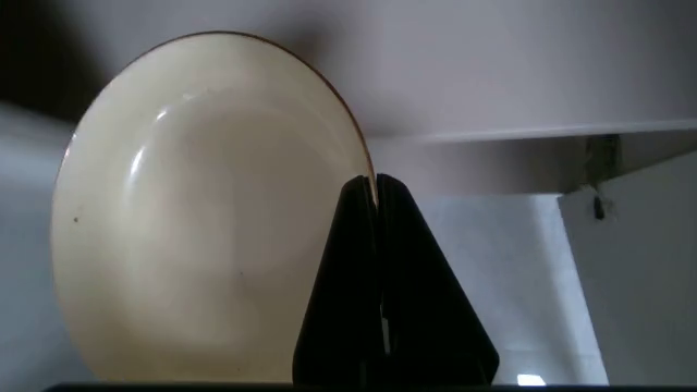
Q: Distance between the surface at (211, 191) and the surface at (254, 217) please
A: About 2.5 centimeters.
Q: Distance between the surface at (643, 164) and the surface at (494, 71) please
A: About 22.7 centimeters.
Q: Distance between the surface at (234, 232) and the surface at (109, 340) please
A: About 7.2 centimeters.
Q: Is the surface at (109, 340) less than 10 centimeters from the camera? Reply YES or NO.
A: NO.
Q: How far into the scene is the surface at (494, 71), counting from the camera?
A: About 21.1 centimeters.
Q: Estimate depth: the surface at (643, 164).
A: About 32.9 centimeters.
